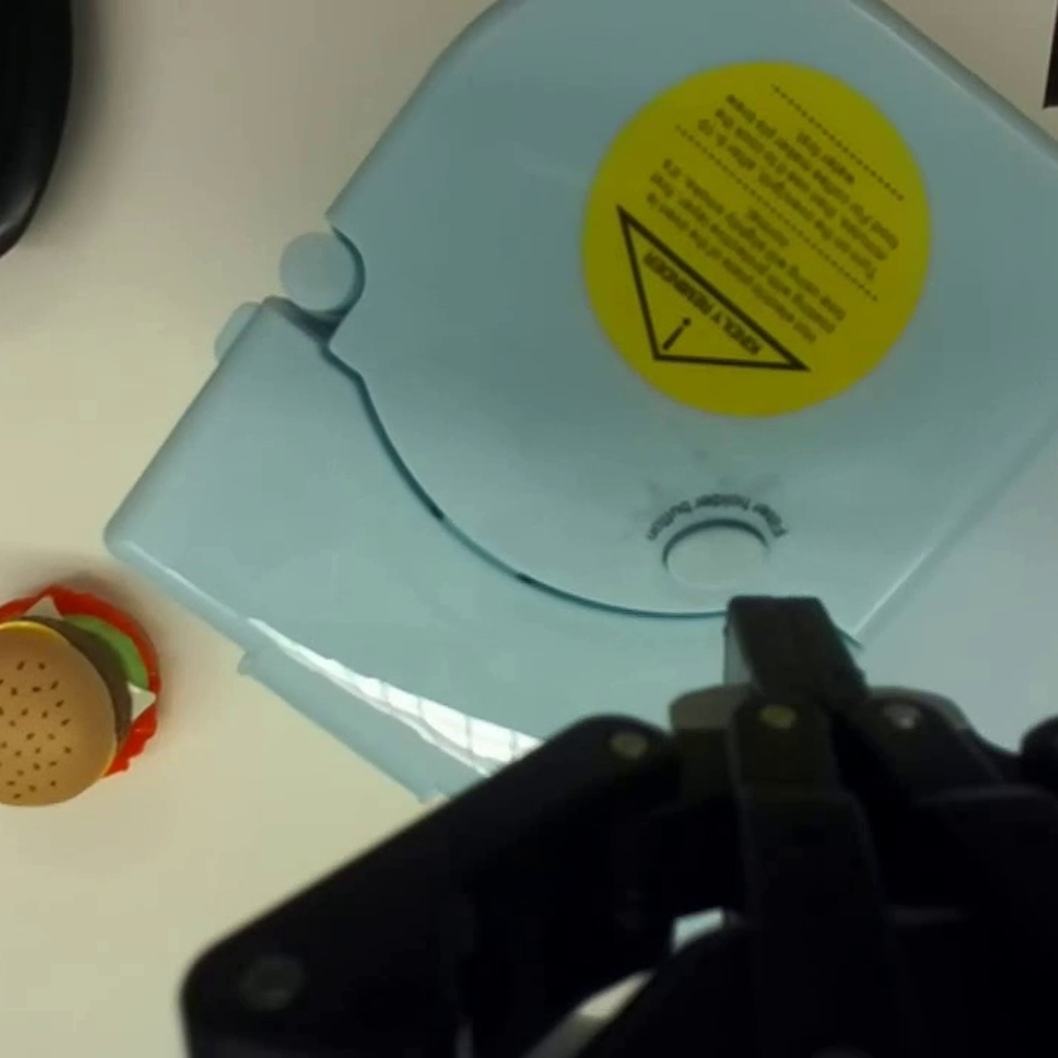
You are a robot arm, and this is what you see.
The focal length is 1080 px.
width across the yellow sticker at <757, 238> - 66 mm
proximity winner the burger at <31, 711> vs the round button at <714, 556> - The round button
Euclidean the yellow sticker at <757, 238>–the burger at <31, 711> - 320 mm
